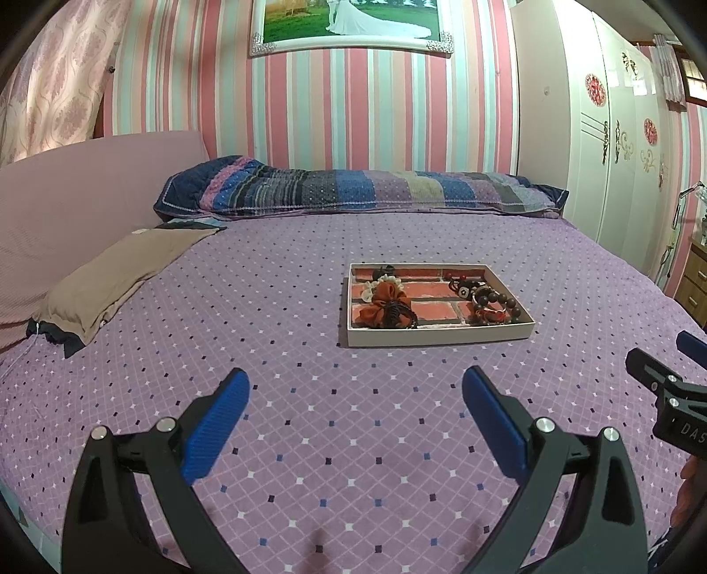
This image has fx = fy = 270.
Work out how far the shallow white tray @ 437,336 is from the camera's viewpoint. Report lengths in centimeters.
40.6
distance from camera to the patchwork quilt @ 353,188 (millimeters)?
1161
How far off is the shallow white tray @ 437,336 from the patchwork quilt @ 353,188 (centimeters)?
92.9
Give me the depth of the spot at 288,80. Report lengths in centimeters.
136.2
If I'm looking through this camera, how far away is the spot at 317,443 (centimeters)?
26.7
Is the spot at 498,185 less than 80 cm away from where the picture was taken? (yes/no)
No.
